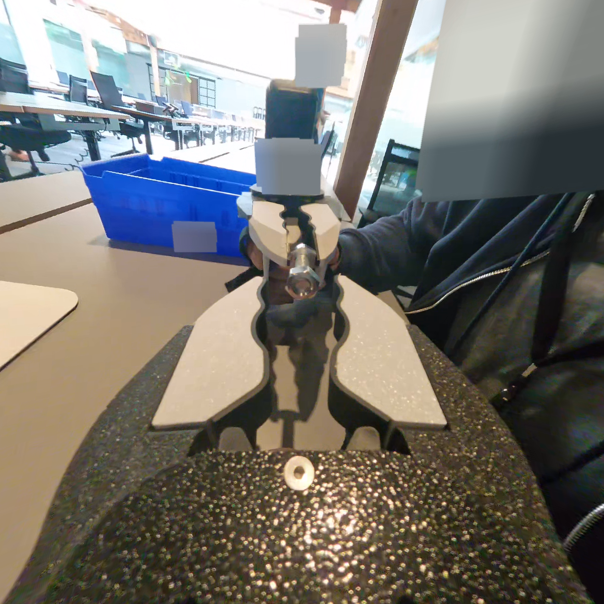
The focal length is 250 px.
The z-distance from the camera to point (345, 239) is 37 centimetres.
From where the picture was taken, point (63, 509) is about 5 centimetres away.
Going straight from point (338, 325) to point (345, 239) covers 29 centimetres.
